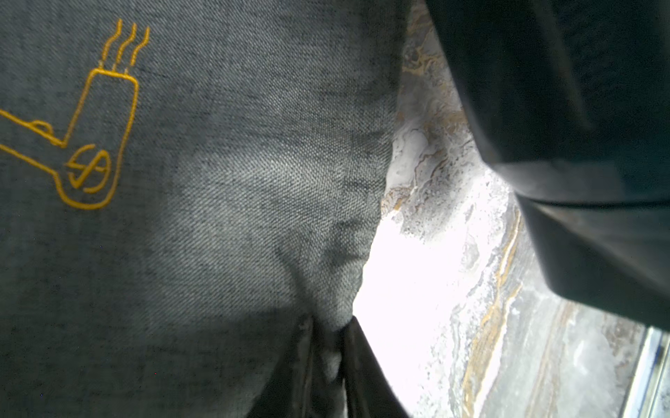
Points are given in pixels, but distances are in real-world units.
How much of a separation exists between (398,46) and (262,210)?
9.9 centimetres

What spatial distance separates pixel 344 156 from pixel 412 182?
0.122 ft

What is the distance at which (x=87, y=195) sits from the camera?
3.49 inches

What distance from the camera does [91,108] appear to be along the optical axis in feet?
0.295

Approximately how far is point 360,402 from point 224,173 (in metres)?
0.083

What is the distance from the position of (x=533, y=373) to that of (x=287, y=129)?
178mm

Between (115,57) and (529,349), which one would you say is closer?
(115,57)

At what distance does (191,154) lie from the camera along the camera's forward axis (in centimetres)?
9.2

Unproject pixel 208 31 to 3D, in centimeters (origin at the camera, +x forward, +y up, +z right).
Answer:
(9.6, 6.4, -5.0)

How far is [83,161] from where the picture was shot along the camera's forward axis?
8.8cm

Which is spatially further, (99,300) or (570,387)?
(570,387)

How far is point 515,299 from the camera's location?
127 mm

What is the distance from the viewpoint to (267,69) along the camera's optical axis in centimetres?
9.8

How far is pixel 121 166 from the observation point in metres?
0.090

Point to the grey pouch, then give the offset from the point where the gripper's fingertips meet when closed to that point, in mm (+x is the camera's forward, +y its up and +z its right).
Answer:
(236, 182), offset (-1, 56, -38)

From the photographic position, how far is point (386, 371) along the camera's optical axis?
0.114 meters

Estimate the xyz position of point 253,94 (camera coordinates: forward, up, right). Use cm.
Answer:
(9.7, 4.0, -3.2)
